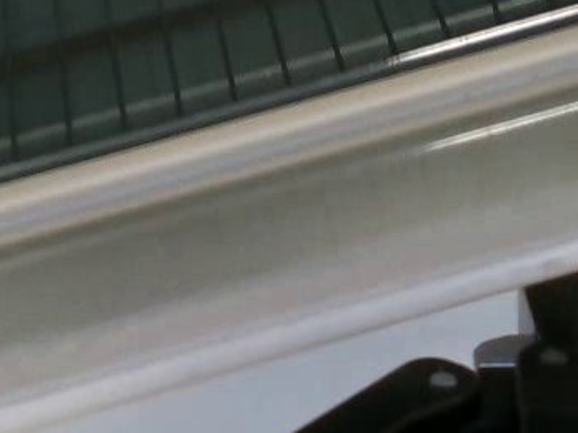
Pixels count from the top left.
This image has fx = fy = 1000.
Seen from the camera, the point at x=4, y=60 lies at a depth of 0.472 m.
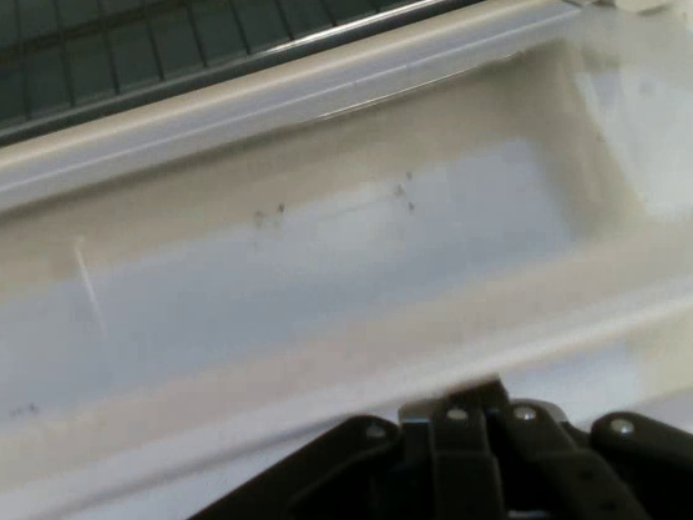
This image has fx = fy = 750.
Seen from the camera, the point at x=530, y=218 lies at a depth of 0.347 m.
